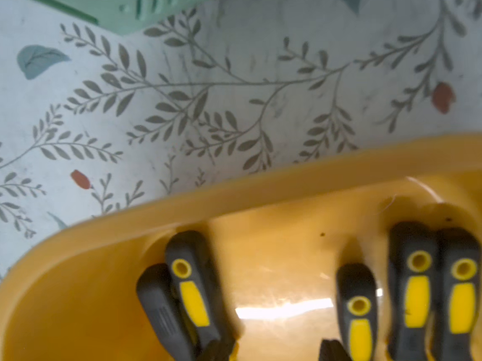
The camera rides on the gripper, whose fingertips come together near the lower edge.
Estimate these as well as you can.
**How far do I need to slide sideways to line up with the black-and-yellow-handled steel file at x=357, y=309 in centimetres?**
right by 3.1

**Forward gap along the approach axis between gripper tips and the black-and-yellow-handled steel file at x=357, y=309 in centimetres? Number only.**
1.8

